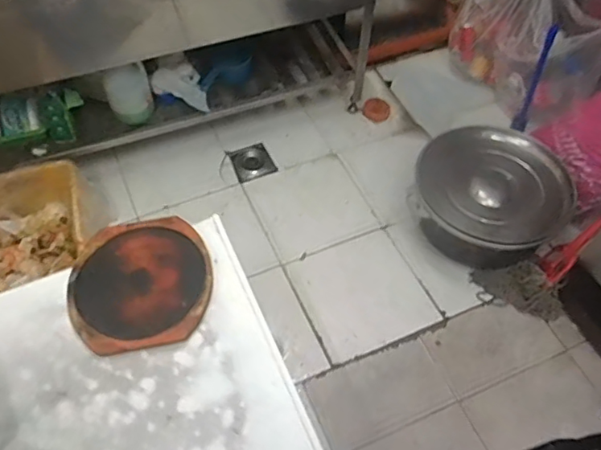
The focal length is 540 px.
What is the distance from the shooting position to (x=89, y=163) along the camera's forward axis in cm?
203.7

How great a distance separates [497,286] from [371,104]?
2.848 feet

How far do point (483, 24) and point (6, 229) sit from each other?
186.8 centimetres

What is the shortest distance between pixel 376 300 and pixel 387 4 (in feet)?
5.353

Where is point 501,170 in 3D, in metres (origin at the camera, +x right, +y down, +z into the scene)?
(0.648, -0.175, 1.739)

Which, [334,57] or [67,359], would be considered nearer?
[67,359]

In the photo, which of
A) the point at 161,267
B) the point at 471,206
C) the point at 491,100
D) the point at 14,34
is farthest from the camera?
the point at 491,100

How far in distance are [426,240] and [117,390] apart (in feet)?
4.247

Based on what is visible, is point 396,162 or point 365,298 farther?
point 396,162

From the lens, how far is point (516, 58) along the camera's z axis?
2.060m

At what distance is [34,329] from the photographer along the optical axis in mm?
797

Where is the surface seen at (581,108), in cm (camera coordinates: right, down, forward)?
(89.7, -37.4, 172.4)

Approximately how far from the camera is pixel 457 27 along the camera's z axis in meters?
2.124

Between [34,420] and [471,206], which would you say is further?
[471,206]

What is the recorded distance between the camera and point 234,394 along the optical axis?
74.8cm

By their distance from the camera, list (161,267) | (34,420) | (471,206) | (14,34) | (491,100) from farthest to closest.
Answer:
(491,100) → (14,34) → (471,206) → (161,267) → (34,420)

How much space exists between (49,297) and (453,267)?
131.7 centimetres

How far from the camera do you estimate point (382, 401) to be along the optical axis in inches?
63.18

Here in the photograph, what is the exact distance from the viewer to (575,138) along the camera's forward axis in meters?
1.731

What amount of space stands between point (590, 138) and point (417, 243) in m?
0.632

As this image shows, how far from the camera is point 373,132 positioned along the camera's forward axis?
2173mm

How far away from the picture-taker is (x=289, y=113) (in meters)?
2.143

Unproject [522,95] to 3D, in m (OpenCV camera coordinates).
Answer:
(0.873, -0.511, 2.121)
